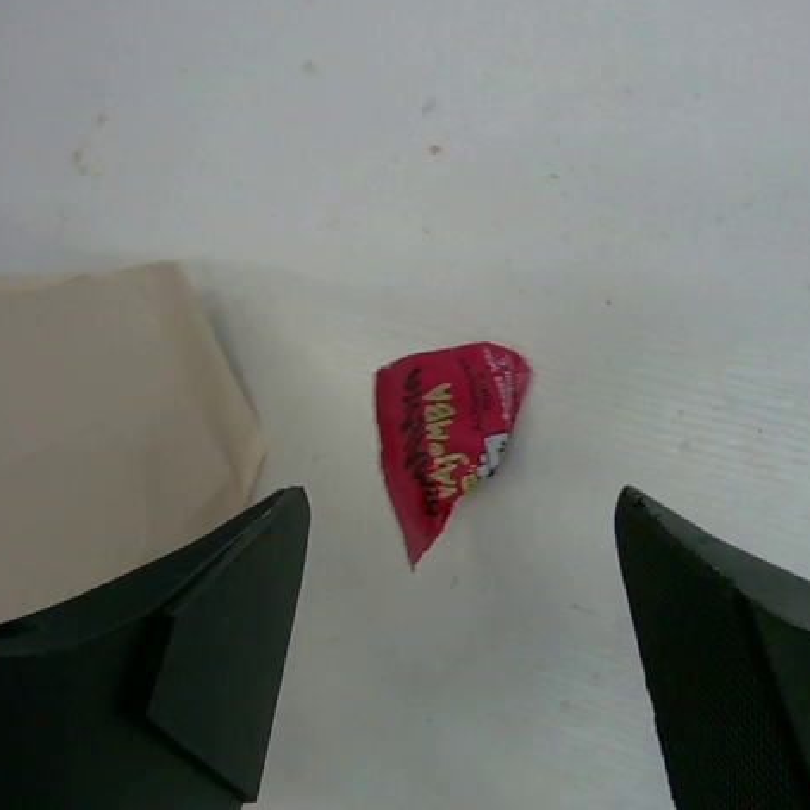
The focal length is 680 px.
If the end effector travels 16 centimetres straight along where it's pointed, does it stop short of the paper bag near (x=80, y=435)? No.
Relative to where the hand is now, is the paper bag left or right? Left.
